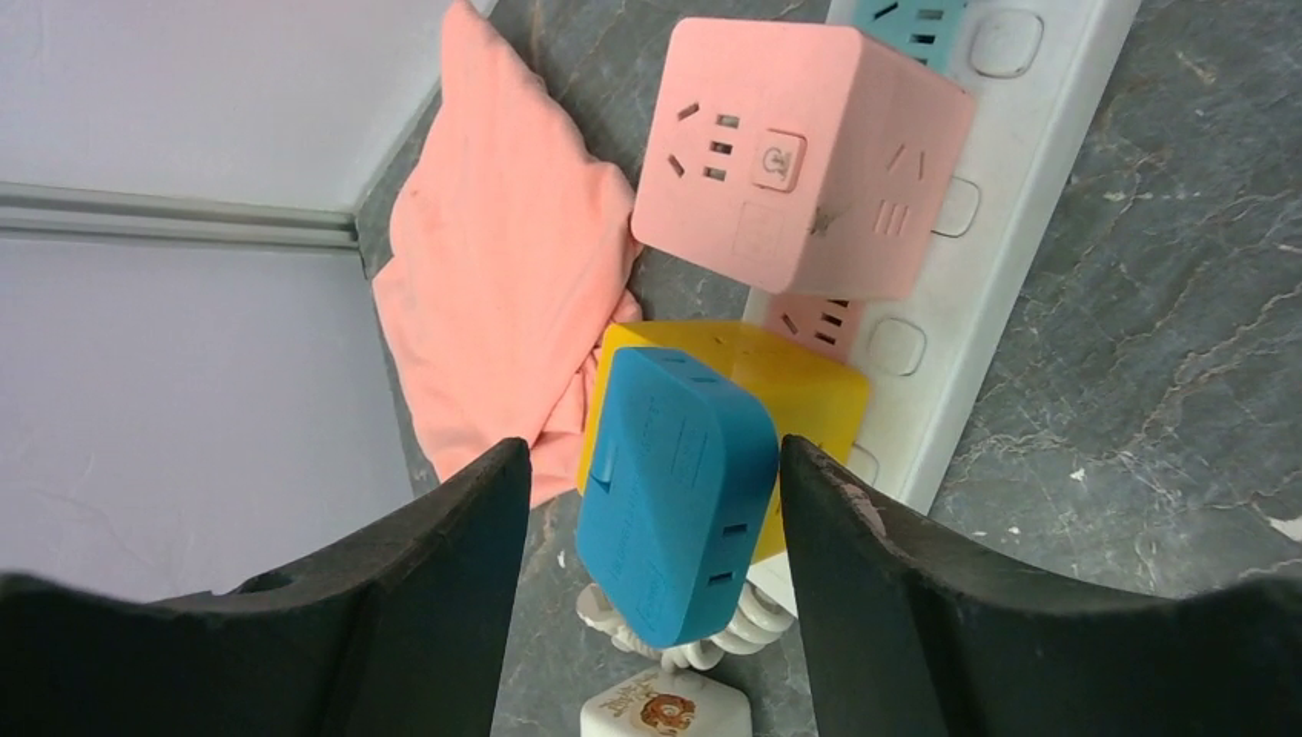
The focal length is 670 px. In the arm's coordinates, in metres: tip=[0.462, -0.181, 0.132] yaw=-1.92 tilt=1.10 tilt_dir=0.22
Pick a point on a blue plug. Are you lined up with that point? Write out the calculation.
Blue plug: pixel (685, 453)
Going straight down, the gripper lands at: (662, 452)
Error right in the image ≈ 0.009 m
Error up in the image ≈ 0.000 m
Image right, in the arm's axes = (cos(yaw), sin(yaw)) = (cos(-1.92), sin(-1.92)) = (-0.342, -0.940)
Image up, in the arm's axes = (-sin(yaw), cos(yaw)) = (0.940, -0.342)
Move = error right · image right + error up · image up = 0.009 · (-0.342, -0.940) + 0.000 · (0.940, -0.342) = (-0.003, -0.008) m
New position = tip + move = (0.462, -0.181) + (-0.003, -0.008) = (0.459, -0.189) m
Length of the move = √((-0.003)² + (-0.008)²) = 0.009 m
Lined up (within 0.02 m)? 0.009 < 0.02, so yes
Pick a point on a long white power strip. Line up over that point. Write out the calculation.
Long white power strip: pixel (1037, 46)
Going straight down, the gripper lands at: (662, 452)
Error right in the image ≈ 0.054 m
Error up in the image ≈ 0.097 m
Image right, in the arm's axes = (cos(yaw), sin(yaw)) = (cos(-1.92), sin(-1.92)) = (-0.342, -0.940)
Image up, in the arm's axes = (-sin(yaw), cos(yaw)) = (0.940, -0.342)
Move = error right · image right + error up · image up = 0.054 · (-0.342, -0.940) + 0.097 · (0.940, -0.342) = (0.073, -0.084) m
New position = tip + move = (0.462, -0.181) + (0.073, -0.084) = (0.535, -0.265) m
Length of the move = √(0.073² + (-0.084)²) = 0.111 m
Lined up before moving (within 0.02 m)? 0.111 ≥ 0.02, so no
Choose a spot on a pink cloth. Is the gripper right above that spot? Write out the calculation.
Pink cloth: pixel (504, 295)
Going straight down, the gripper lands at: (662, 452)
Error right in the image ≈ -0.214 m
Error up in the image ≈ 0.053 m
Image right, in the arm's axes = (cos(yaw), sin(yaw)) = (cos(-1.92), sin(-1.92)) = (-0.342, -0.940)
Image up, in the arm's axes = (-sin(yaw), cos(yaw)) = (0.940, -0.342)
Move = error right · image right + error up · image up = -0.214 · (-0.342, -0.940) + 0.053 · (0.940, -0.342) = (0.123, 0.183) m
New position = tip + move = (0.462, -0.181) + (0.123, 0.183) = (0.585, 0.002) m
Length of the move = √(0.123² + 0.183²) = 0.220 m
Lined up (within 0.02 m)? 0.220 ≥ 0.02, so no
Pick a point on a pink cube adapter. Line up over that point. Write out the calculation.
Pink cube adapter: pixel (811, 126)
Going straight down, the gripper lands at: (662, 452)
Error right in the image ≈ 0.026 m
Error up in the image ≈ 0.071 m
Image right, in the arm's axes = (cos(yaw), sin(yaw)) = (cos(-1.92), sin(-1.92)) = (-0.342, -0.940)
Image up, in the arm's axes = (-sin(yaw), cos(yaw)) = (0.940, -0.342)
Move = error right · image right + error up · image up = 0.026 · (-0.342, -0.940) + 0.071 · (0.940, -0.342) = (0.058, -0.049) m
New position = tip + move = (0.462, -0.181) + (0.058, -0.049) = (0.520, -0.230) m
Length of the move = √(0.058² + (-0.049)²) = 0.076 m
Lined up before moving (within 0.02 m)? 0.076 ≥ 0.02, so no
